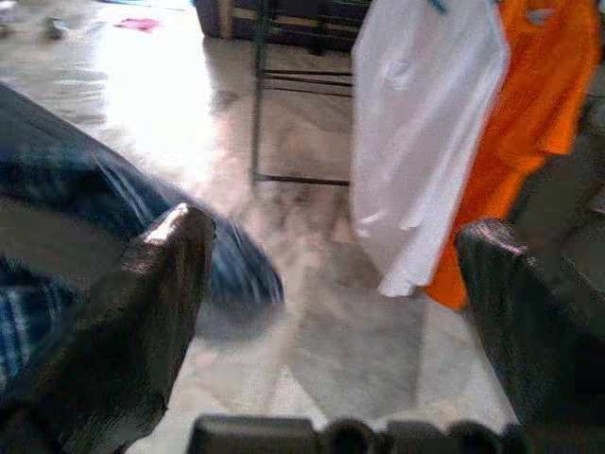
* **pixel 361,358 z distance from camera (inches):** 32.1
* **greater camera distance (pixel 484,223, pixel 466,410):** pixel 466,410
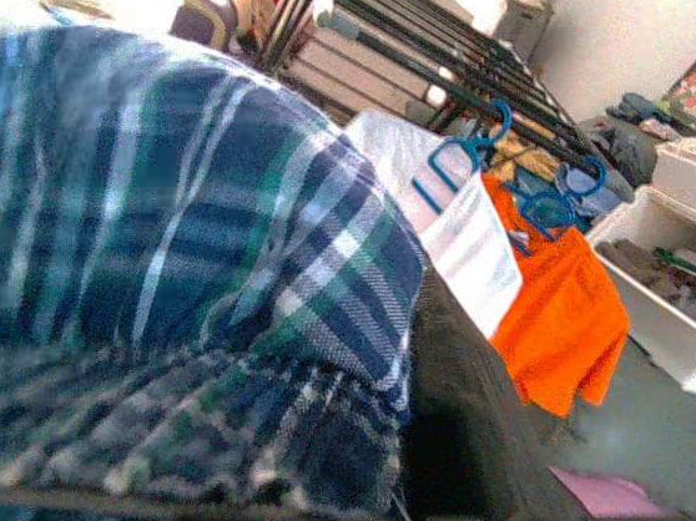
* **pixel 327,259 z distance from camera (inches):** 2.7
* **greater camera distance (pixel 387,415, pixel 563,347):** pixel 563,347
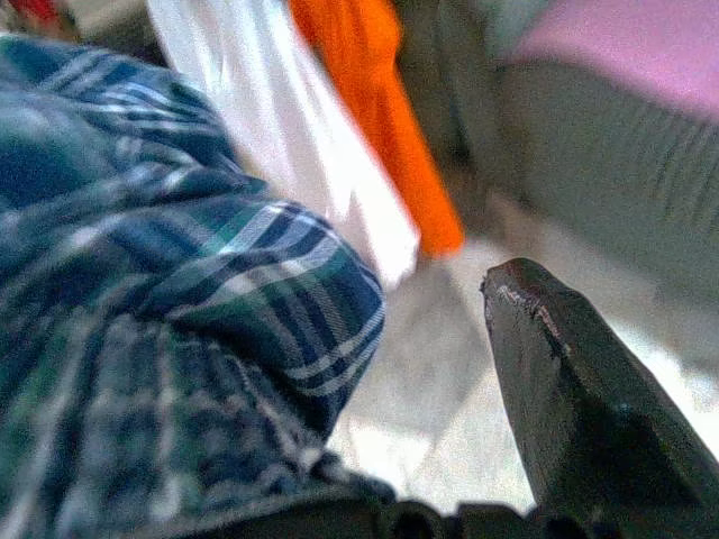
* **pixel 326,312 z distance from camera (inches):** 4.0
* **greater camera distance (pixel 473,464, pixel 673,194):** pixel 473,464
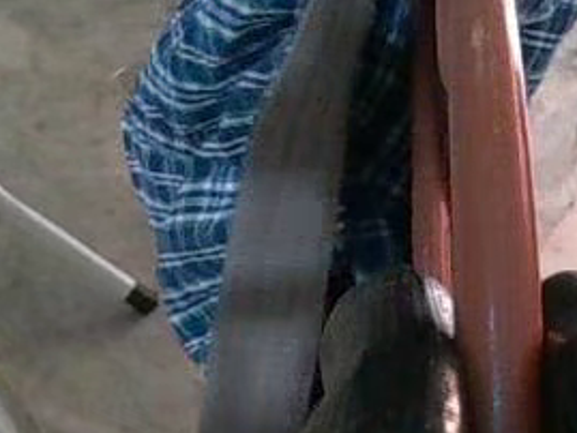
* **pixel 56,78 z distance from camera (inches):** 44.4
* **greater camera distance (pixel 3,363, pixel 39,26):** pixel 39,26
